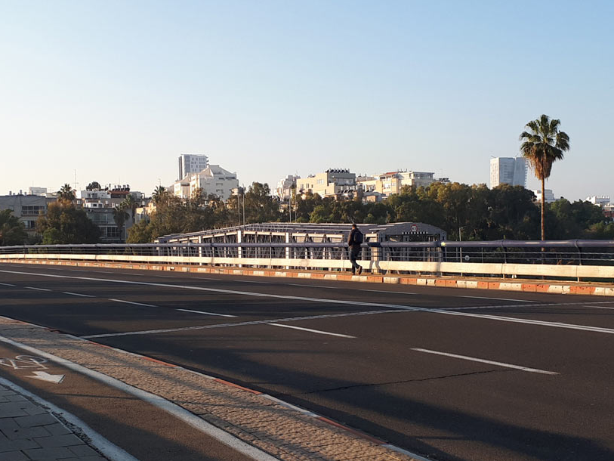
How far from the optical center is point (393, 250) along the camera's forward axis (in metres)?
33.3

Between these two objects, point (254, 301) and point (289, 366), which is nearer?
point (289, 366)

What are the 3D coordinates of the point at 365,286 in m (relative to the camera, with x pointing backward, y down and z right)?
(-27.76, 1.77, 1.81)

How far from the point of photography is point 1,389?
9.64 m

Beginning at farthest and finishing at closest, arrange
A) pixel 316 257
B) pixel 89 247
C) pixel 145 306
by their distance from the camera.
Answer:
pixel 89 247 > pixel 316 257 > pixel 145 306

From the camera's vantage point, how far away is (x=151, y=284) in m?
30.3

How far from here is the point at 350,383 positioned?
1067 centimetres

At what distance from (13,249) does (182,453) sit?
233 feet

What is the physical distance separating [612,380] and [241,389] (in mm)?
4323

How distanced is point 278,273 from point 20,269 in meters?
19.6

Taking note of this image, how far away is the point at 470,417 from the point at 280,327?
26.1 ft

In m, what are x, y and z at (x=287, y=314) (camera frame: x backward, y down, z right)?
(-18.85, 1.79, -0.42)

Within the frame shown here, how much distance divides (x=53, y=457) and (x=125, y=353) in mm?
5990

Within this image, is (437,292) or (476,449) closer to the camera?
(476,449)

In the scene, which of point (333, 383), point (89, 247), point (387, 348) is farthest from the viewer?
point (89, 247)

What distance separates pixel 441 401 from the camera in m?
9.48

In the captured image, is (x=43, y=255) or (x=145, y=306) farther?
(x=43, y=255)

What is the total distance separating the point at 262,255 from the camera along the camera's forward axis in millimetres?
42134

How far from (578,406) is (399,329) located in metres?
6.52

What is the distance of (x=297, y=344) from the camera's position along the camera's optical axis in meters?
14.1

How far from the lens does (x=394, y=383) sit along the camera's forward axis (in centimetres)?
1058

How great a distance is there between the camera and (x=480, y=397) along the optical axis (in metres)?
9.62

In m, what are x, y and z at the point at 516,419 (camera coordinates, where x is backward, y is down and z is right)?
(-8.59, 1.84, 2.02)
